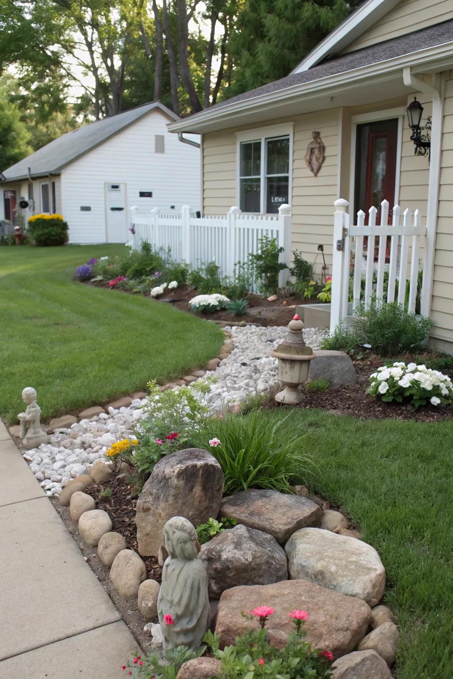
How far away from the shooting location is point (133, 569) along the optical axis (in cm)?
278

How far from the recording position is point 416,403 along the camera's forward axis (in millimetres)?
4547

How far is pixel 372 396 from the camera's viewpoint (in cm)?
480

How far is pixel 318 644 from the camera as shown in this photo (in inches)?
84.0

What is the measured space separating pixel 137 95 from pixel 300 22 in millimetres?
21655

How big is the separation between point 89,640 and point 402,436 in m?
2.35

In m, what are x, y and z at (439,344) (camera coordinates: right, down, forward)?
(2.09, 0.05, 6.18)

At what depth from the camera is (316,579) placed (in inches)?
101

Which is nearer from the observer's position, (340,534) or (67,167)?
(340,534)

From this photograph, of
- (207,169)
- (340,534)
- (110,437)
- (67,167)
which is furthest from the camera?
(67,167)

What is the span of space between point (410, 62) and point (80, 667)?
19.5 ft

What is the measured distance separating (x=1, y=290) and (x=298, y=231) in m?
5.23

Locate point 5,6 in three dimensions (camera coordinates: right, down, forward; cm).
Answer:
(-1061, -1596, 3014)

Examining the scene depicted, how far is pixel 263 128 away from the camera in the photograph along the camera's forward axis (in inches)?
409

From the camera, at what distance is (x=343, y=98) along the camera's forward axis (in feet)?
27.2

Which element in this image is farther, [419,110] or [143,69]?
[143,69]

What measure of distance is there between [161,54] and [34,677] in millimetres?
30493

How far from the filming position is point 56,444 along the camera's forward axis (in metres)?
4.43

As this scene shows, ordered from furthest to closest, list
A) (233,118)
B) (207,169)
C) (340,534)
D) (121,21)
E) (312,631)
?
(121,21) → (207,169) → (233,118) → (340,534) → (312,631)

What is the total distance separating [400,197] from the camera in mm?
8133

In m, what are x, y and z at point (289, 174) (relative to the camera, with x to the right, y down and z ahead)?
(1.00, -2.62, 9.99)

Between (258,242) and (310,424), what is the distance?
217 inches

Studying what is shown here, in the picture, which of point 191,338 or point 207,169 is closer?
point 191,338
